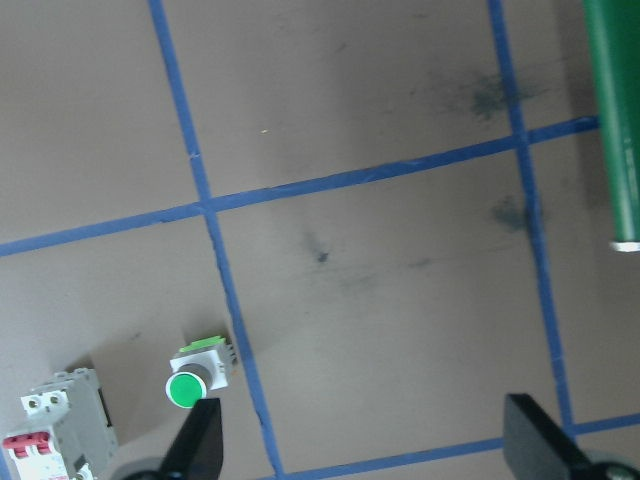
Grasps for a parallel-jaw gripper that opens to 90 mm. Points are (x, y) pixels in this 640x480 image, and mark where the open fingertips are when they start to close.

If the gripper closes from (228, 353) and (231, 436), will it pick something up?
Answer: No

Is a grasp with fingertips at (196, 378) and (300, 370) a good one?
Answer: No

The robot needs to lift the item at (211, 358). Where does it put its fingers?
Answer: [[192, 337], [208, 400]]

